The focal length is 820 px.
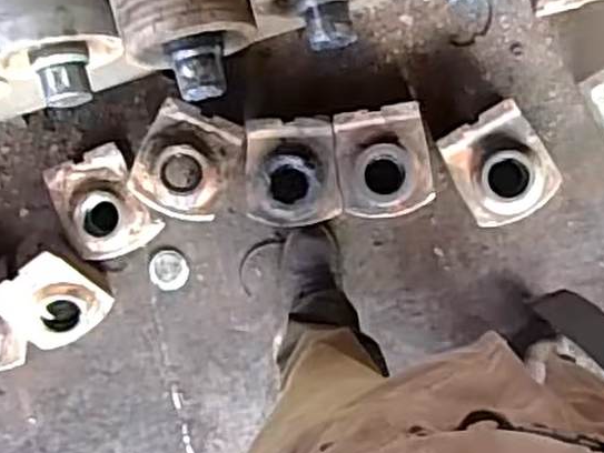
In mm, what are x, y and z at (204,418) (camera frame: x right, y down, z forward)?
(-178, 351, 1522)

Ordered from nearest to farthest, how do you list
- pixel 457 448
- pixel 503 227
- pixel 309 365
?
pixel 457 448, pixel 309 365, pixel 503 227

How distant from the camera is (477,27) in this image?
145.5 centimetres

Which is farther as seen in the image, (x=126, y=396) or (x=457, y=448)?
(x=126, y=396)

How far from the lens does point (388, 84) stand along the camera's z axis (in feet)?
4.94

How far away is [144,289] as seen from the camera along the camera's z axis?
5.038 ft

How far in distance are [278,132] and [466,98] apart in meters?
0.35

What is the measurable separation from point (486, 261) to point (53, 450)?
871 mm

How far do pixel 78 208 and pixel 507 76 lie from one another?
0.80m

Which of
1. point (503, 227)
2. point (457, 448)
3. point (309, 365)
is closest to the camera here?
point (457, 448)

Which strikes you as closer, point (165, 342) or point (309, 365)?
point (309, 365)

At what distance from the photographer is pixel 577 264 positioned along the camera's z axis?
145.4 cm

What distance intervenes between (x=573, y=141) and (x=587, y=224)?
0.15 m

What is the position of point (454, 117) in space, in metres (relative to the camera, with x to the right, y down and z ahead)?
(0.280, -0.201, 1.498)

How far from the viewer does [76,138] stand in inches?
61.14

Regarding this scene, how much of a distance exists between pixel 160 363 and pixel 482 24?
2.781 ft

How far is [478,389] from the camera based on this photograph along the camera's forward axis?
54.6 centimetres

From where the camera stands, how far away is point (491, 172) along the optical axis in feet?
4.55

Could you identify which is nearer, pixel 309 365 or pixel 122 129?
pixel 309 365

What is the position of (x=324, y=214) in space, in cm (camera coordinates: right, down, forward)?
(3.9, -2.0, 143.8)

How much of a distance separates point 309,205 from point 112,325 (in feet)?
1.43

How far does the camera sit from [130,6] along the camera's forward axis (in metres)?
0.93

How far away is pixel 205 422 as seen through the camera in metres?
1.52
